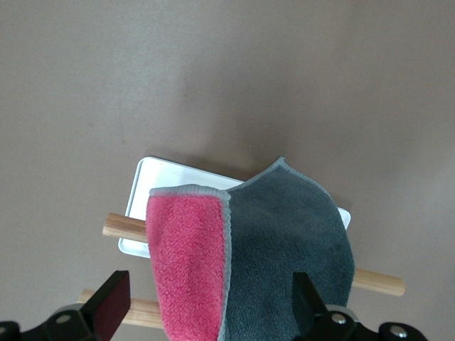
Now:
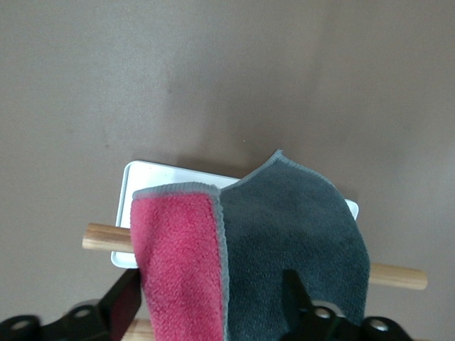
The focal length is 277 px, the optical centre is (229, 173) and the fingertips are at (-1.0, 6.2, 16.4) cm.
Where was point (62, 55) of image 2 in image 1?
[89, 55]
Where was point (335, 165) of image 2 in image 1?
[332, 175]
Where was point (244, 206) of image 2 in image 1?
[246, 208]
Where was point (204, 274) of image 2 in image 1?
[209, 266]
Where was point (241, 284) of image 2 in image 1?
[239, 277]
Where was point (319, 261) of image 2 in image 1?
[309, 263]
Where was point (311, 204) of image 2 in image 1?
[306, 211]
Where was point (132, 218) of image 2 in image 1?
[148, 212]
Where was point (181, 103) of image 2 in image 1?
[195, 106]
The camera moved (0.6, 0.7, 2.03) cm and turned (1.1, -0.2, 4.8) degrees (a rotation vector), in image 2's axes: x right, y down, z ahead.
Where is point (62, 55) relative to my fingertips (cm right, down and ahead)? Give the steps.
Same point in image 1: (89, 55)
Lens distortion: small
Corrected for the turn = (89, 55) rotated by (-1.1, 0.2, -4.8) degrees = (82, 73)
Disparity in x = 82 - 62 = 20 px
Pixels from centre = 82 - 229 = -147 px
Depth = (focal length · move right - pixels from centre · move ahead) / disparity = (277 · 0.6 - (-147) · 2.03) / 20 = (166.2 - (-298.41)) / 20 = 464.61 / 20 = 23.2 cm
Right of the camera ≈ -14.2 cm
Down from the camera ≈ -10.0 cm
From the fingertips = (right, down, depth) - fingertips = (-14.2, -10.0, 23.2) - (-1.0, 6.2, 16.4) = (-13.2, -16.2, 6.8) cm
Would the fingertips close on that exact spot? no
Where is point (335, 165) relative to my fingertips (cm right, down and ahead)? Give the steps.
Same point in image 1: (332, 175)
Lens distortion: small
Corrected for the turn = (332, 175) rotated by (-1.1, 0.2, -4.8) degrees = (333, 172)
Disparity in y = 172 - 165 = 7 px, too small to triangulate
Estimated depth ≈ 28.5 cm
Right of the camera = (x - centre x) · depth / focal length = (335 - 229) · 28.5 / 277 = 10.9 cm
Down from the camera = (y - centre y) · depth / focal length = (165 - 173) · 28.5 / 277 = -0.8 cm
From the fingertips = (right, down, depth) - fingertips = (10.9, -0.8, 28.5) - (-1.0, 6.2, 16.4) = (11.9, -7.0, 12.1) cm
Would the fingertips close on that exact spot? no
